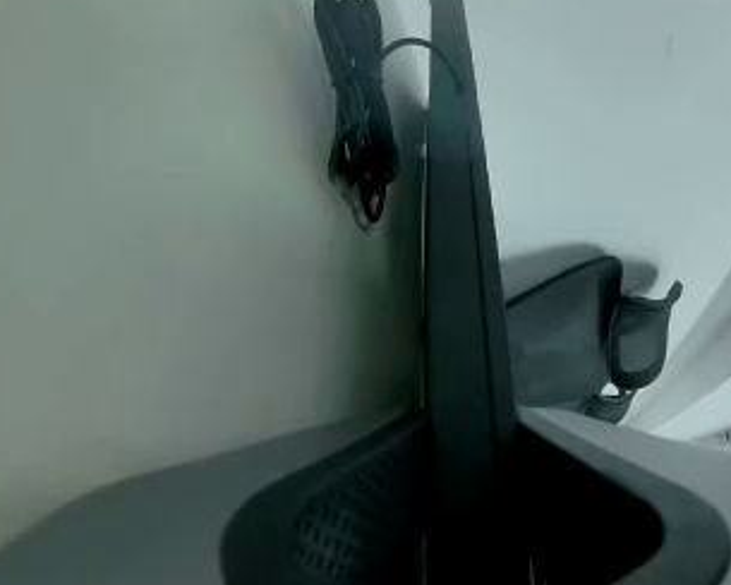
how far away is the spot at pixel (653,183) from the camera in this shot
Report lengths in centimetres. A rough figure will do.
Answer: 44 centimetres
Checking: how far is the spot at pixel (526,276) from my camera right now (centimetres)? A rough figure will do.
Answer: 71 centimetres
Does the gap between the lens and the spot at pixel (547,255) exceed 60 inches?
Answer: no
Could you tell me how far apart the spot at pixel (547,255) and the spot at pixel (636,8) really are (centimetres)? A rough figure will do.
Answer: 47 centimetres
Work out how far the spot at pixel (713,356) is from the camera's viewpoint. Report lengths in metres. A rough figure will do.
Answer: 0.97 metres
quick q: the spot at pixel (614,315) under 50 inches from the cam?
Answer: yes
